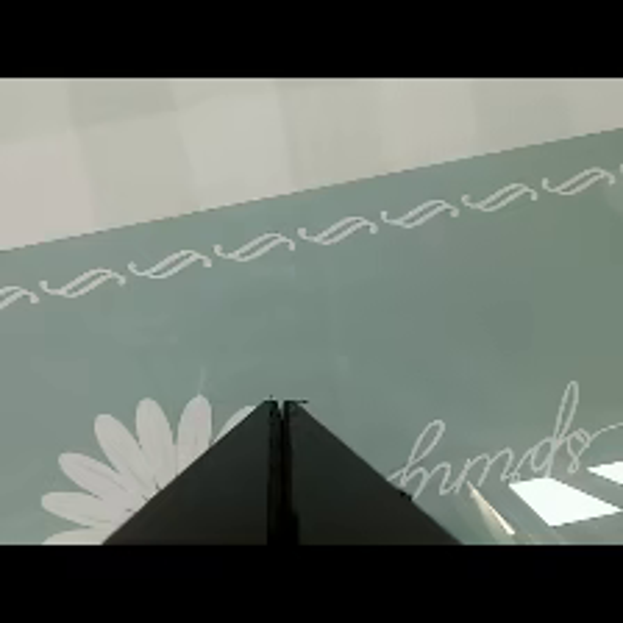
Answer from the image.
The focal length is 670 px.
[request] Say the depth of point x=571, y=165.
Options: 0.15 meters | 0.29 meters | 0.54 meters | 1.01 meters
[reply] 0.29 meters
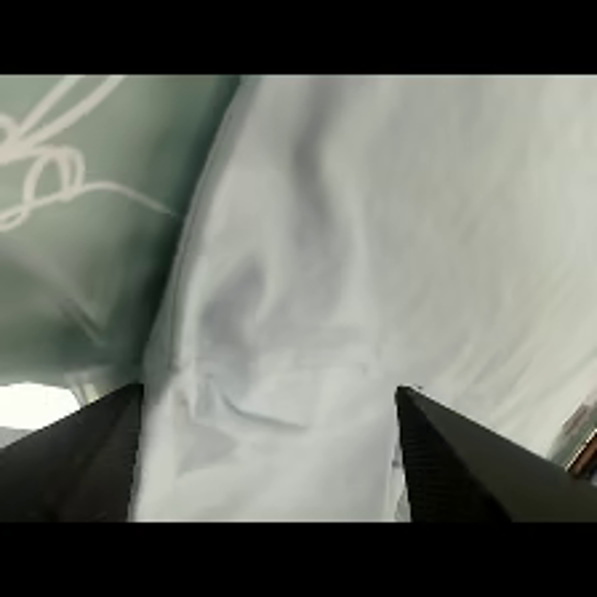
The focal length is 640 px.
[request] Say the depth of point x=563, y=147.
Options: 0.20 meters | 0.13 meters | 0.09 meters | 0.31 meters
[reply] 0.31 meters
